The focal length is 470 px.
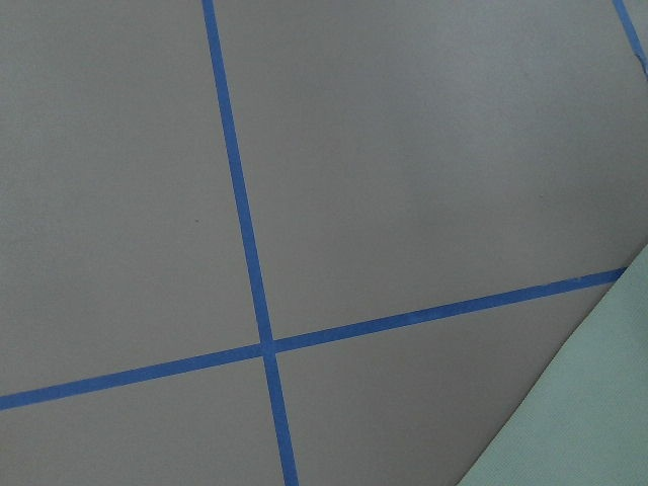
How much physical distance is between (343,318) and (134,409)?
0.568 feet

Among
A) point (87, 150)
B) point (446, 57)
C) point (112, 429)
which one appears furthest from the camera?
point (446, 57)

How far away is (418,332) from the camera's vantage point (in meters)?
0.380

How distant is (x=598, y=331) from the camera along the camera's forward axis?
1.270 ft

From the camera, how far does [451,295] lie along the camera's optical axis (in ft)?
1.274

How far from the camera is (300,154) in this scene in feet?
1.336

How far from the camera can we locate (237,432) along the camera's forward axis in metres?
0.355

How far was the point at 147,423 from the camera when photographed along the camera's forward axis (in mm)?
352

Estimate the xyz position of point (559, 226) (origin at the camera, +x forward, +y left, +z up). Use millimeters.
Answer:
(407, -203, 17)

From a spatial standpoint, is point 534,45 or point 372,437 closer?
point 372,437

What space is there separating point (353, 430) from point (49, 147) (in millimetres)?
340

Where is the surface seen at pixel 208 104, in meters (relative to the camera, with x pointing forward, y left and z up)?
(0.412, 0.102, 0.123)

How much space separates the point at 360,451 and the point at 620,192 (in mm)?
317

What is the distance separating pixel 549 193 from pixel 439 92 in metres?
0.133

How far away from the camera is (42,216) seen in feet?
1.252

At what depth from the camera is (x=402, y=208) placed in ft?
1.320

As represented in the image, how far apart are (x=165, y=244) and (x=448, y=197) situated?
24.0 centimetres

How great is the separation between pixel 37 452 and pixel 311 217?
0.888ft

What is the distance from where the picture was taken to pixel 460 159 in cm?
41.6

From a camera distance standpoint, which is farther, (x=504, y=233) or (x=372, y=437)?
(x=504, y=233)

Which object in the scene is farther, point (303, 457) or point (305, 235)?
point (305, 235)

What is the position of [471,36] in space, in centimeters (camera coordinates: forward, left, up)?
(44.4, -13.9, 19.7)

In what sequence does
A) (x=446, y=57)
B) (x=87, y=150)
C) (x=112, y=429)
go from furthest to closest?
(x=446, y=57), (x=87, y=150), (x=112, y=429)
